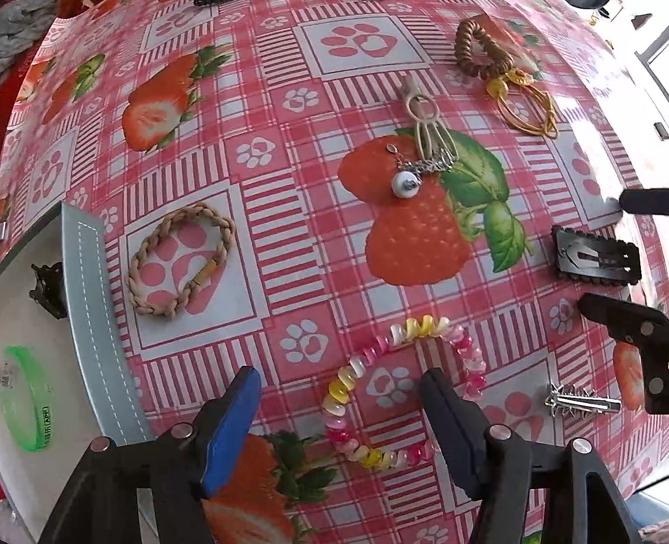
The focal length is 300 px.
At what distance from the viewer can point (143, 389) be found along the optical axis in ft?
0.389

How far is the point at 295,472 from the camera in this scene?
112mm

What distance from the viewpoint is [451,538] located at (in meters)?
0.103

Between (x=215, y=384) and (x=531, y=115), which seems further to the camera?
(x=531, y=115)

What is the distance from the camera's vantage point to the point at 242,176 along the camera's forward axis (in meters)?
0.135

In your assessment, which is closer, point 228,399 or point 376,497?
point 228,399

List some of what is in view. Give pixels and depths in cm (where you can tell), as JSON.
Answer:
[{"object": "green band", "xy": [21, 399]}, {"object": "strawberry-print tablecloth", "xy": [366, 45], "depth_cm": 15.2}, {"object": "pearl charm", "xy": [405, 183], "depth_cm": 12.4}, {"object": "braided tan bracelet", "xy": [179, 259]}, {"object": "tray", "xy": [89, 293], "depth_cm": 10.8}, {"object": "pastel bead bracelet", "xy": [400, 390]}]

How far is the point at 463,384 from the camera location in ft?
0.384

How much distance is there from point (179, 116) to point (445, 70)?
0.538 ft

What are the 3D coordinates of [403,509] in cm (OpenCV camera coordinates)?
(3.3, 11.4, 10.8)

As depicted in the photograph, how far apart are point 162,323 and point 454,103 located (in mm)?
193

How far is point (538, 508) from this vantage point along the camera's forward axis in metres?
0.102

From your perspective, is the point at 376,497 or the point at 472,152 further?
the point at 472,152

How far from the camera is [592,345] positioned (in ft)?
0.385

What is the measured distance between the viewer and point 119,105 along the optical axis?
152mm

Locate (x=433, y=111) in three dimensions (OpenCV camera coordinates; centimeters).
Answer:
(5.2, -8.7, 13.8)

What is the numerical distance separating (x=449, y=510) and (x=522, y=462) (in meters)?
0.093

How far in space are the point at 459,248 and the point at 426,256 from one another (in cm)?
1.7
